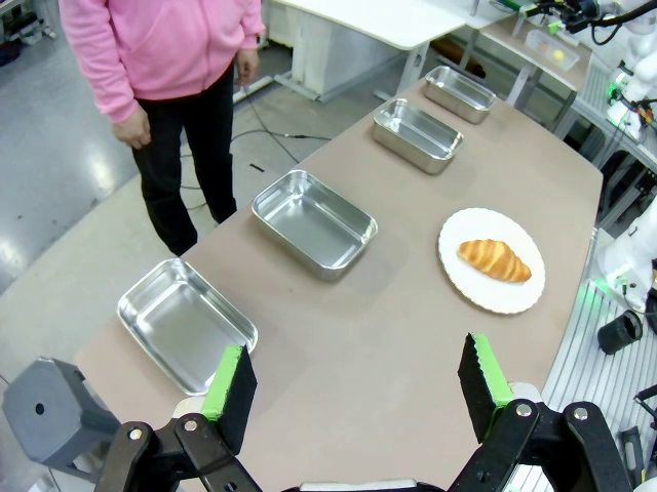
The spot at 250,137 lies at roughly 79 in from the camera.
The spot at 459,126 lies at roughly 34 in from the camera.
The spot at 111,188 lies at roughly 67 in from the camera.
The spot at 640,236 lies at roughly 28 in from the camera.
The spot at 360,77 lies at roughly 95 in from the camera.
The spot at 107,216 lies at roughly 63 in from the camera.
